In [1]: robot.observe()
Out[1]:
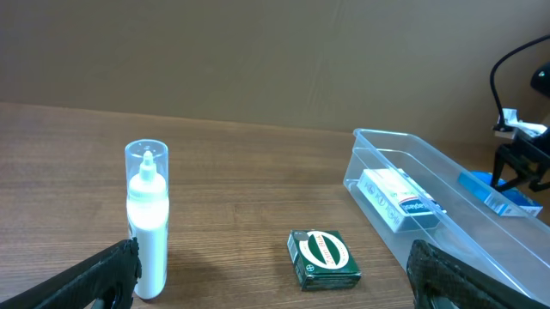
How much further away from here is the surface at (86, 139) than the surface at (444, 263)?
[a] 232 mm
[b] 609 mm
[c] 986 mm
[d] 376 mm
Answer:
d
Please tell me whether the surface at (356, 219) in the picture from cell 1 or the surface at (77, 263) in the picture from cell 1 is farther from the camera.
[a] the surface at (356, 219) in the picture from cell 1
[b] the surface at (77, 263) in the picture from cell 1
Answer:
a
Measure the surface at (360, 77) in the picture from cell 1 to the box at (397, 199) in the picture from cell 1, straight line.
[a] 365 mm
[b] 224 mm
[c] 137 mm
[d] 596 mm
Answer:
a
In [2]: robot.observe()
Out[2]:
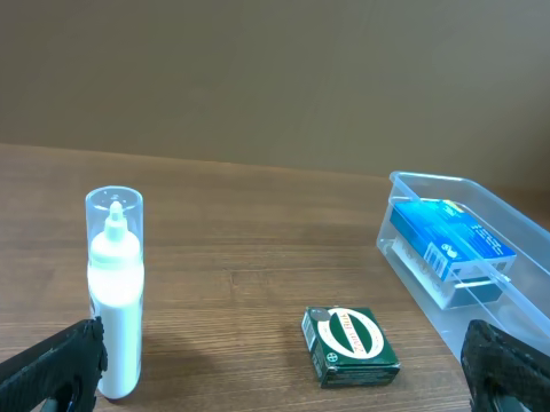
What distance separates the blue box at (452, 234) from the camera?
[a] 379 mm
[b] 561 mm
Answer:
a
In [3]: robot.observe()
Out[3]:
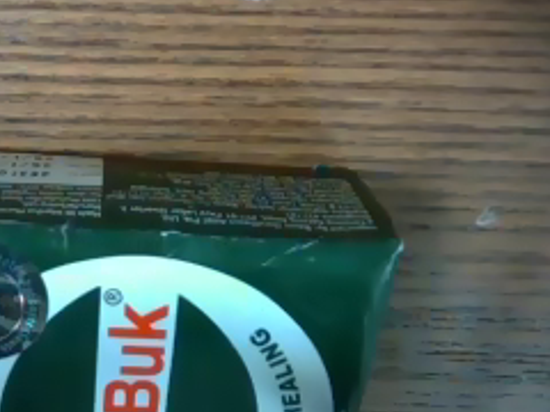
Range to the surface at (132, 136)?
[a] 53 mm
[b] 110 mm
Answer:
b
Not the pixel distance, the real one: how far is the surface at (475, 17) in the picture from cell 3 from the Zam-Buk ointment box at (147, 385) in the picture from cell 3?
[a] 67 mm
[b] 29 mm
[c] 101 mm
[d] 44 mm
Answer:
a
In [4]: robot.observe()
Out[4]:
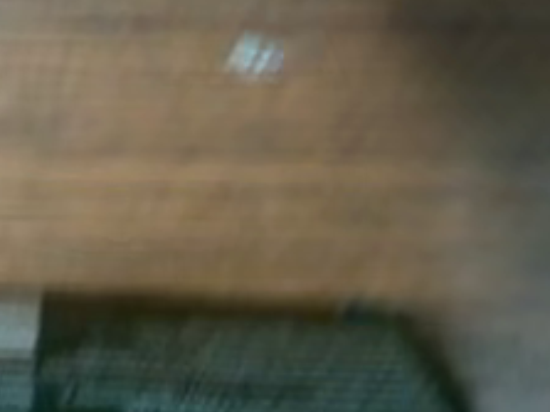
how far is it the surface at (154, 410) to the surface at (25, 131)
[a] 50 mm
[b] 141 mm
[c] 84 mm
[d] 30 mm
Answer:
d
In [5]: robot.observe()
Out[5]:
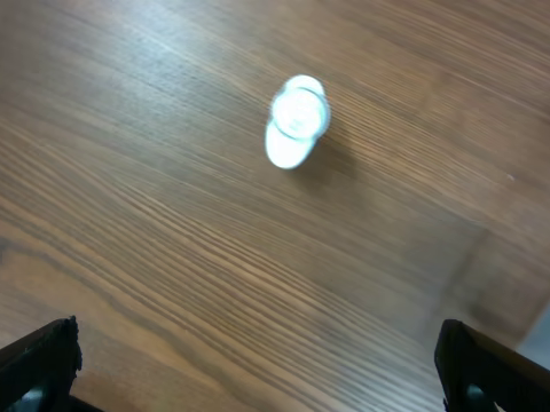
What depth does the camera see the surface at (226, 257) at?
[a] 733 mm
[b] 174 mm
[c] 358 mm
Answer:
c
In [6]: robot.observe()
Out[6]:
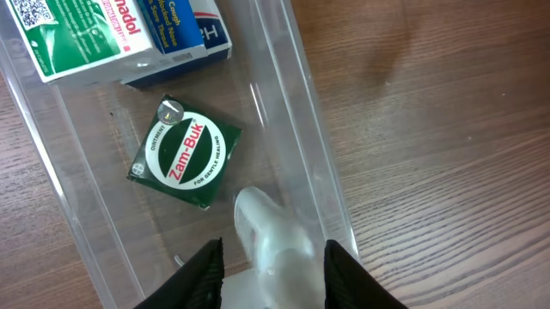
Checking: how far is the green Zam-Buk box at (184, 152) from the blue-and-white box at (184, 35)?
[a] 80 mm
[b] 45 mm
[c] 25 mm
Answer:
a
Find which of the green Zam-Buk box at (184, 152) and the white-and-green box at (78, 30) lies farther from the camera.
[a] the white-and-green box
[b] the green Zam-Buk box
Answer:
b
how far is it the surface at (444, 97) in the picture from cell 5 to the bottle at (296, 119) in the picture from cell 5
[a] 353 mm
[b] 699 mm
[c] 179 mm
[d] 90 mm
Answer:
c
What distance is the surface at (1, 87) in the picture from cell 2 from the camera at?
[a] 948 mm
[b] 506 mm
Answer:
b
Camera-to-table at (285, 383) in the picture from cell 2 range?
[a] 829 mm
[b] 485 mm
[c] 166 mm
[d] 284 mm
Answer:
d
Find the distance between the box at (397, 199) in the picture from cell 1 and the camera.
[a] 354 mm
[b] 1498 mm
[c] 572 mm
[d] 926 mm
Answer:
a
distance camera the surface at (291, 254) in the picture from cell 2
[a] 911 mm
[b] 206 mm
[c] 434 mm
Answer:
c
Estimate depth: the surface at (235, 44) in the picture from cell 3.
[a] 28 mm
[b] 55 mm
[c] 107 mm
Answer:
c
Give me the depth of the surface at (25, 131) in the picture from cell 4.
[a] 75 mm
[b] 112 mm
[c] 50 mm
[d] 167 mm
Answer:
a
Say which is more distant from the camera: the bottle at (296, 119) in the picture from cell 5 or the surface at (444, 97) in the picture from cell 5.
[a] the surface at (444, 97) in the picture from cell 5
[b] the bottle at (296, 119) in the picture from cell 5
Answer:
a
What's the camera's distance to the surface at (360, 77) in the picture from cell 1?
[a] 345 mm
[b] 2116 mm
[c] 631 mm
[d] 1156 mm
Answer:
c
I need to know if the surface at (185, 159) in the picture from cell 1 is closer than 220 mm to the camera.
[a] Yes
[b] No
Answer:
b
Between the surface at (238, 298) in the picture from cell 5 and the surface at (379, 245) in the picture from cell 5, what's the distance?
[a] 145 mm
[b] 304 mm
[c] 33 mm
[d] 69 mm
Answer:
a
